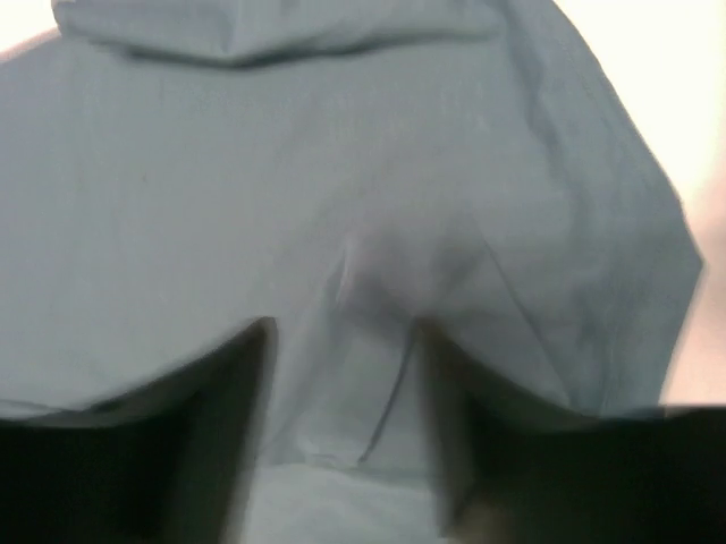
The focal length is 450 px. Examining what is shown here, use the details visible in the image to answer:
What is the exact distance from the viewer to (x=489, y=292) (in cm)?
23.5

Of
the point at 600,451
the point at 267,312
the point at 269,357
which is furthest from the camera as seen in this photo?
the point at 267,312

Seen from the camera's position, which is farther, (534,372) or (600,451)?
(534,372)

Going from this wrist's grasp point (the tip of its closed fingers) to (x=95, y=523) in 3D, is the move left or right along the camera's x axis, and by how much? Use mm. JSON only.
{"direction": "left", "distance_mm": 20}

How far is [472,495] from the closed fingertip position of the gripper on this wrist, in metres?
0.096

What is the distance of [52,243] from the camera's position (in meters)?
0.313

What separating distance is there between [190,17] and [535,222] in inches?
9.01

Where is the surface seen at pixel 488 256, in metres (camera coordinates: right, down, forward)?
(0.066, -0.011, 0.233)

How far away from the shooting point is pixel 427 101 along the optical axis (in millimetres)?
231

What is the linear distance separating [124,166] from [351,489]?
0.255 meters

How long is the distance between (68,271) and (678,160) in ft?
1.232

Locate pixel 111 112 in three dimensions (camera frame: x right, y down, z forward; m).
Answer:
(-0.165, -0.108, 0.290)

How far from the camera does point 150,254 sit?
11.71 inches

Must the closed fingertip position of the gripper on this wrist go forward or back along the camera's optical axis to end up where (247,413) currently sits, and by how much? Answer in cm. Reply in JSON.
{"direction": "back", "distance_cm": 6.6}

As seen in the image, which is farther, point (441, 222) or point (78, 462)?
point (441, 222)

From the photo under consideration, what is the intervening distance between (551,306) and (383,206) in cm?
10.2

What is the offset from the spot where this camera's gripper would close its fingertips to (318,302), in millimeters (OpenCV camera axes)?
(-20, -2, 113)

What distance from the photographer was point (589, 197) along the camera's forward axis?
214mm

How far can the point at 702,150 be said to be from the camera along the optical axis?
20.0 cm

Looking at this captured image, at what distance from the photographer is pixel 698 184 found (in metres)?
0.202

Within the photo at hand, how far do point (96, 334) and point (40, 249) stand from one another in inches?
2.95

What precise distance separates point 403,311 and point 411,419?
0.510 feet

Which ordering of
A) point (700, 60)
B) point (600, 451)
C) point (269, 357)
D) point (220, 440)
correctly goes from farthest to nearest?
point (700, 60) > point (269, 357) > point (220, 440) > point (600, 451)

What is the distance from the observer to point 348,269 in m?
0.255

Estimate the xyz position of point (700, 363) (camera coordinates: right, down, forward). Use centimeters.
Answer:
(16.1, 4.1, 20.9)

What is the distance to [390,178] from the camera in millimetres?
241

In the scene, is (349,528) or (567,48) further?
(349,528)
